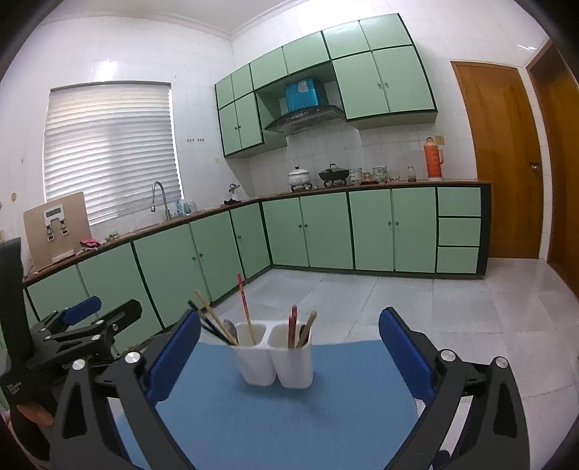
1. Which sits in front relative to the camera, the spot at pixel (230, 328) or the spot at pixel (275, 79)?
the spot at pixel (230, 328)
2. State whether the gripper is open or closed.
Open
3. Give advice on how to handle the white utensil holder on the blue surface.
Grip it firmly and keep it upright so the utensils inside don't fall out.
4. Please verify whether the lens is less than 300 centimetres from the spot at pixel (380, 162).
yes
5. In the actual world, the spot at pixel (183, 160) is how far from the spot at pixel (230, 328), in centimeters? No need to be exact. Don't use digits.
two hundred twenty-one centimetres
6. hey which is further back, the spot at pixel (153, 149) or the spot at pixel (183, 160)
the spot at pixel (183, 160)
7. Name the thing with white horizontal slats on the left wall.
Window blinds
